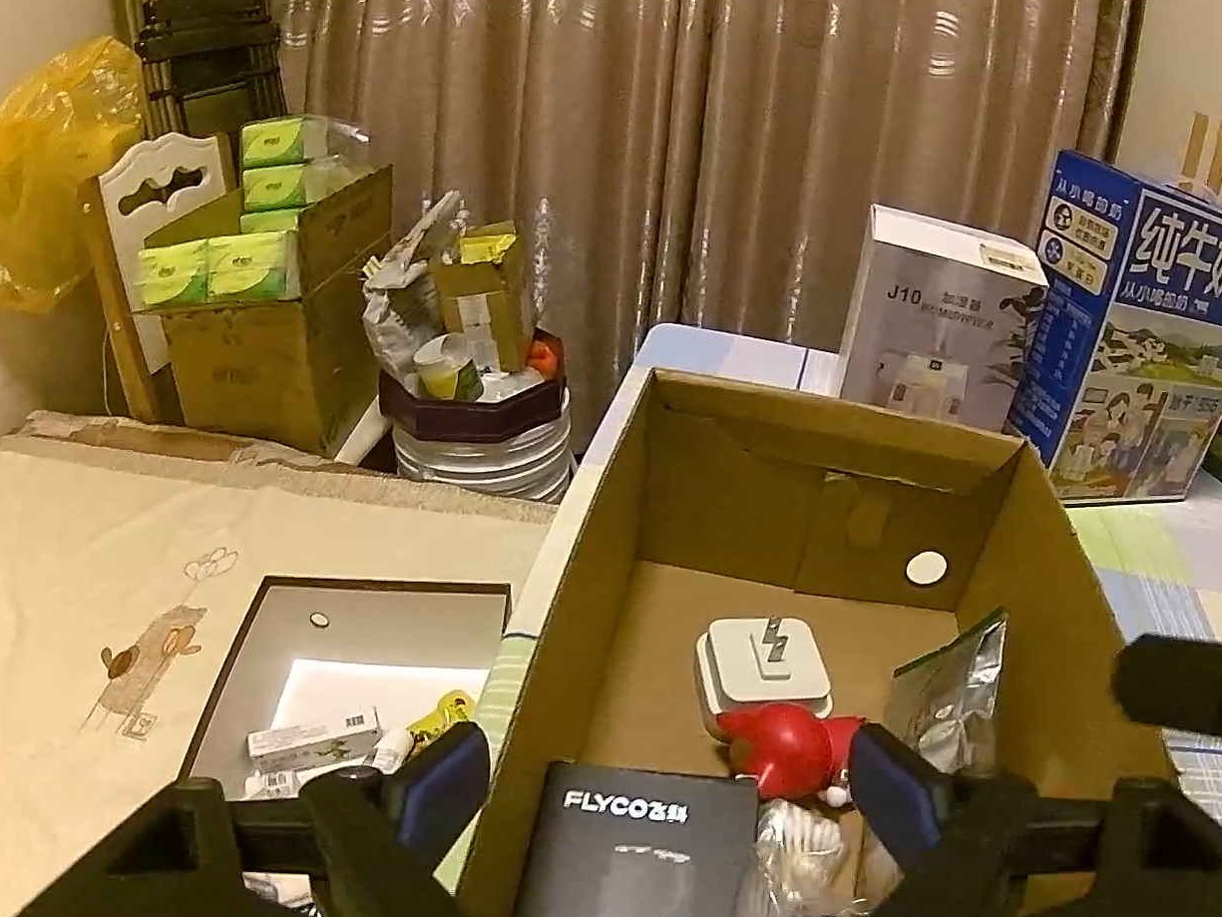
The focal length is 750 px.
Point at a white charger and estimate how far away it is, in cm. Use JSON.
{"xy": [764, 668], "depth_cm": 35.8}
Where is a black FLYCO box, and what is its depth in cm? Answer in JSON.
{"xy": [642, 851], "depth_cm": 24.3}
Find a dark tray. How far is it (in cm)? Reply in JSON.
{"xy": [223, 681], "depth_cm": 54.3}
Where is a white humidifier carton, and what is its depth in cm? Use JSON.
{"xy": [942, 332], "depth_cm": 50.1}
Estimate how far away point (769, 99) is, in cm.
130.3
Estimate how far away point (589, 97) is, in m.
1.326
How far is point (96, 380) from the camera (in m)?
1.096
